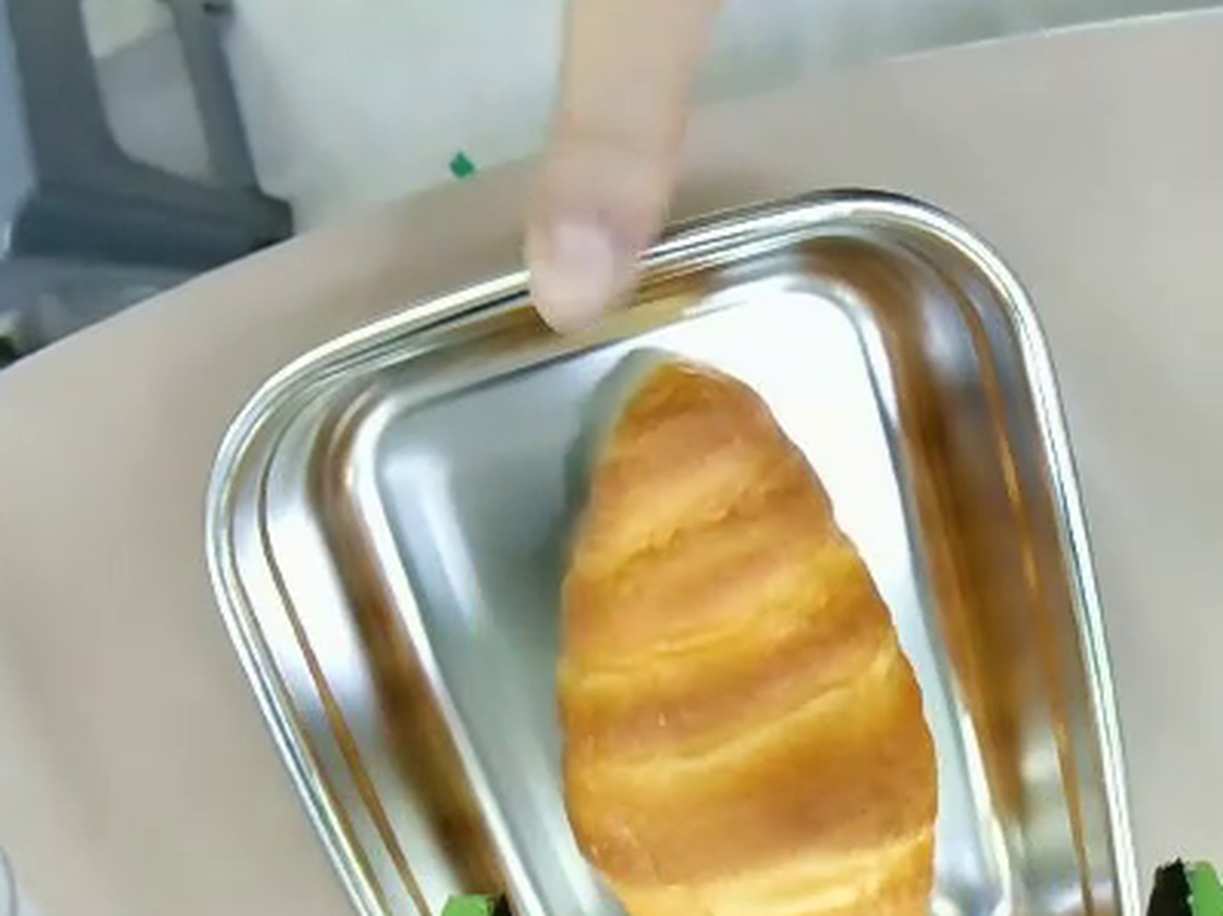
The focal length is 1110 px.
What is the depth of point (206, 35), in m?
0.924
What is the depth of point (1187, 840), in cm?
25.5
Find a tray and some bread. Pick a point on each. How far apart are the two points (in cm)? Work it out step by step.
Tray: at (400, 476), depth ≈ 20.1 cm
Bread: at (746, 739), depth ≈ 17.6 cm
Gap in the image plane ≈ 8.0 cm
Depth gap = 20.1 - 17.6 = 2.5 cm
Total distance = √(gap in the image plane² + depth gap²) = √(8.0² + 2.5²) = 8.4 cm
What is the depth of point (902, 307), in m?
0.195
